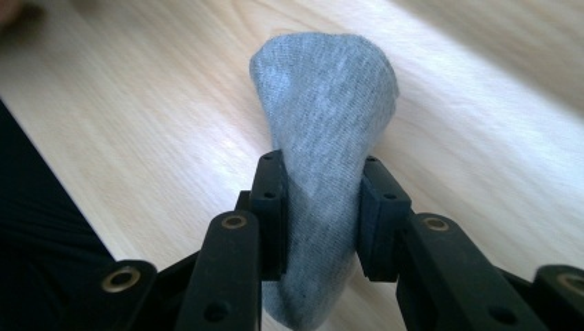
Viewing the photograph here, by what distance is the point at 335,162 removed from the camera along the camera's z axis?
0.265 ft

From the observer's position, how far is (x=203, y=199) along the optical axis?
5.60 inches

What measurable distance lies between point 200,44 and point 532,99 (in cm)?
14.5

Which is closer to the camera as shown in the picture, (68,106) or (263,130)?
(263,130)

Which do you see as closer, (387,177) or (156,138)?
(387,177)

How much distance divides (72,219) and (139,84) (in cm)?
8.4

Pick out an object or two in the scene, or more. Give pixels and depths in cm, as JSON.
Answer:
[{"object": "small grey knitted sock", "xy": [324, 138], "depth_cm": 8.1}]

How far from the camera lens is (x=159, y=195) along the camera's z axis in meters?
0.15

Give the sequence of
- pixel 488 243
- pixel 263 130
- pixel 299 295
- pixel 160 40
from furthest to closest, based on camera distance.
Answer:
pixel 160 40, pixel 263 130, pixel 488 243, pixel 299 295

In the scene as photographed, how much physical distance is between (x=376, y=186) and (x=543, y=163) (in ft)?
0.24

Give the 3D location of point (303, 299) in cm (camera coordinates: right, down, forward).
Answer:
(0.3, 3.7, 8.2)

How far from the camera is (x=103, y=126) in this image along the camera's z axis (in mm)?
163

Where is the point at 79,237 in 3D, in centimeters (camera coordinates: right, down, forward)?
(-11.7, 4.0, 16.3)

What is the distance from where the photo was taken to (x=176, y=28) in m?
0.16

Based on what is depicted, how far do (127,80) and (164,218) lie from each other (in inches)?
3.08

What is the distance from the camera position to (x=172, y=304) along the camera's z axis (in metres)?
0.06

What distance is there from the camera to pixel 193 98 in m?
0.15

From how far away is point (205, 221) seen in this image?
0.461 ft
